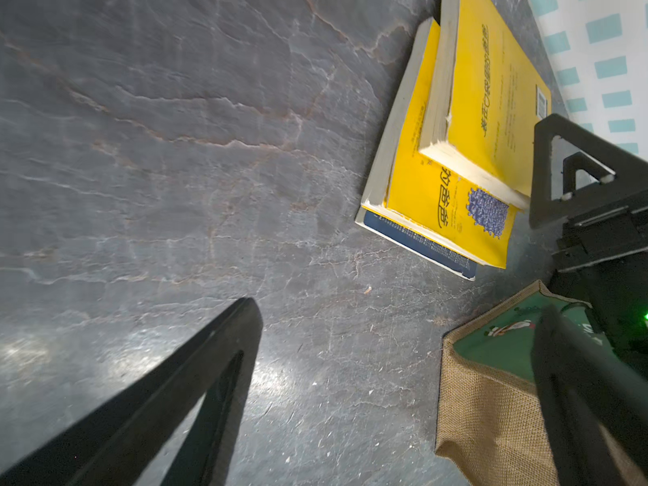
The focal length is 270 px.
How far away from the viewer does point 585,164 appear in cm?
17.7

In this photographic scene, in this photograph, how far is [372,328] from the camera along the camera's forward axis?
27.4cm

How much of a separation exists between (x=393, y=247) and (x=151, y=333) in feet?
0.69

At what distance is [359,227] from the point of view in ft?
0.81

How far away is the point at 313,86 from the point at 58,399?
232mm

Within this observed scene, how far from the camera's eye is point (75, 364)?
14.8cm

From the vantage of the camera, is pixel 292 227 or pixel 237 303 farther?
pixel 292 227

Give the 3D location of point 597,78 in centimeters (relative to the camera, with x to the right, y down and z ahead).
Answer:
(41.0, -23.0, 37.1)

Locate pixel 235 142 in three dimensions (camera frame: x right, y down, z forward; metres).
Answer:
(-0.057, -0.062, 0.180)

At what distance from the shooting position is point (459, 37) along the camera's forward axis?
221 mm

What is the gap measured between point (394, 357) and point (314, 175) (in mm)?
205

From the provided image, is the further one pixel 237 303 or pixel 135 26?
pixel 135 26

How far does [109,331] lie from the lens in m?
0.15

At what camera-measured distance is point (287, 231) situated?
0.21 meters

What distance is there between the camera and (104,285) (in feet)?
0.49

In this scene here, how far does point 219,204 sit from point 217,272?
41 millimetres

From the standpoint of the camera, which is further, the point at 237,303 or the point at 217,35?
the point at 217,35
